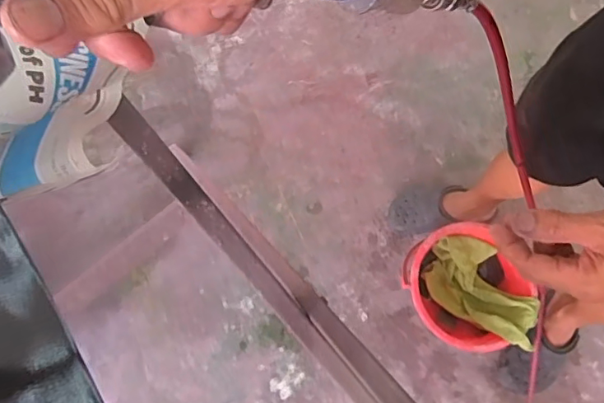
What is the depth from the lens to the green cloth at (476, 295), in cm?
105.5
